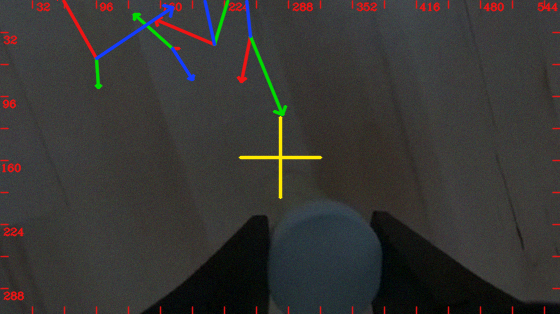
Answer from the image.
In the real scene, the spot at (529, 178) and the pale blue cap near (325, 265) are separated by 108mm, point to point.
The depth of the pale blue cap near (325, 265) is 86mm.
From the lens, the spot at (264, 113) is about 148mm away.
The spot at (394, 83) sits 148mm from the camera.
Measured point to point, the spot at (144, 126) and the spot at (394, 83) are 88mm apart.
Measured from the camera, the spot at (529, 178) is 155mm away.
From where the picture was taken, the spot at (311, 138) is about 150mm away.
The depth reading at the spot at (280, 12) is 144mm.
